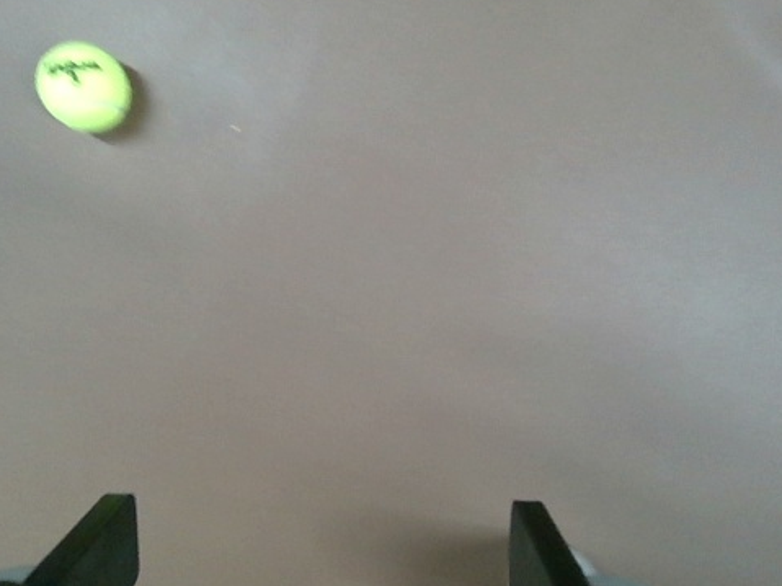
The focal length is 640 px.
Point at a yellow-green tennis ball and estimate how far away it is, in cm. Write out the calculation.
Location: (82, 84)
Edge pixels: (60, 121), (106, 53)
Size in the image = √((106 − 60)² + (121 − 53)²) = 82 px
Real size ≈ 6.6 cm
Distance = focal length × real size ÷ size in the image = 640 × 6.6 ÷ 82 = 51.5 cm
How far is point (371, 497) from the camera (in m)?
0.60
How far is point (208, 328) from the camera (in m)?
0.58
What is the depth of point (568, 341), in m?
0.57
